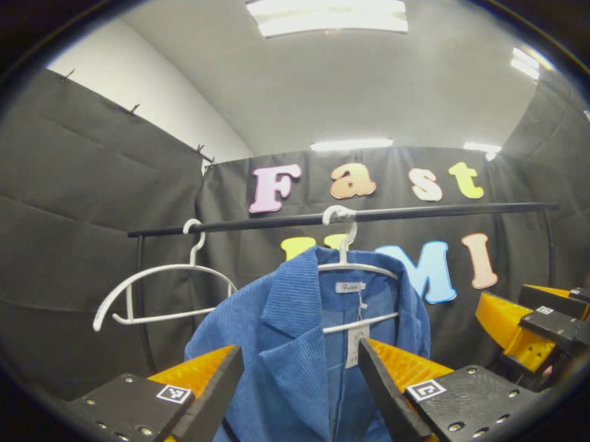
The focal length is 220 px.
> How far back from the lens is the blue corduroy jacket seen at [292, 353]? Answer in centimeters.
19.1 cm
> How far does the camera sit from the surface at [239, 295]? Answer in centimeters.
21.9 cm
> Which is nearer to the camera, would you say: the black rail seen at [403, 212] or the surface at [385, 357]?
the surface at [385, 357]
